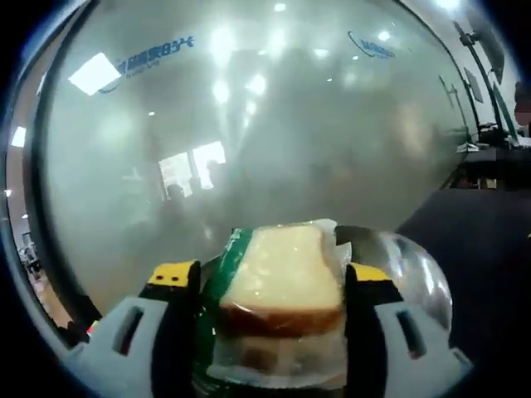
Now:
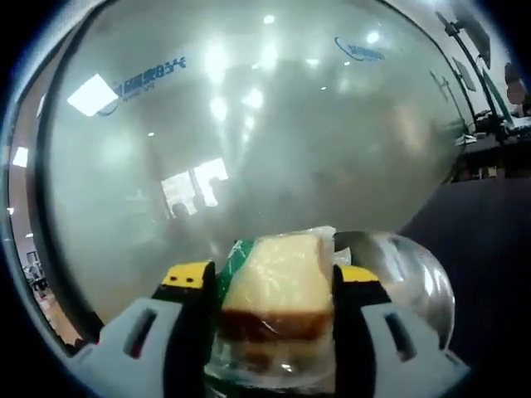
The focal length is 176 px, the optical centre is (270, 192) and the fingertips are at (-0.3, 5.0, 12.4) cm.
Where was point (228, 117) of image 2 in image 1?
[230, 101]
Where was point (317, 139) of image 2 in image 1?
[317, 132]
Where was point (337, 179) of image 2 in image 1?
[335, 173]
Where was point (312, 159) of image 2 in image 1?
[311, 151]
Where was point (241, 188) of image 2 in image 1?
[238, 173]
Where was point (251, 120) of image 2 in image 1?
[253, 106]
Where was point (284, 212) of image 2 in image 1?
[282, 201]
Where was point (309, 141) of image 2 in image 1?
[310, 133]
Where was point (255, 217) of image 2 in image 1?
[251, 204]
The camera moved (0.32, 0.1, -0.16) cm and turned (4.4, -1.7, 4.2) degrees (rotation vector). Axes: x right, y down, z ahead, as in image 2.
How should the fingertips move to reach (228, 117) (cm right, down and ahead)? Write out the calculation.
Same point in image 1: (230, 101)
Lens distortion: too large to triangulate
Depth by eye ≈ 27.2 cm
Right of the camera ≈ -7.0 cm
Down from the camera ≈ -12.7 cm
From the fingertips = (right, down, depth) - fingertips = (-7.0, -12.7, 27.2) - (-0.3, 5.0, 12.4) = (-6.7, -17.7, 14.8) cm
Would the fingertips close on that exact spot? no
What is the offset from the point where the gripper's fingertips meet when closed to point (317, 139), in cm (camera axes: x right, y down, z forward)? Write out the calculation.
Same point in image 1: (317, 132)
Lens distortion: small
With the camera's turn undone = (317, 132) rotated by (-4.4, 1.7, -4.2) degrees = (317, 143)
Parallax in y = 143 - 139 = 4 px, too small to triangulate
Depth by eye ≈ 31.0 cm
Right of the camera ≈ 8.8 cm
Down from the camera ≈ -9.8 cm
From the fingertips = (right, down, depth) - fingertips = (8.8, -9.8, 31.0) - (-0.3, 5.0, 12.4) = (9.1, -14.8, 18.6) cm
Would the fingertips close on that exact spot? no
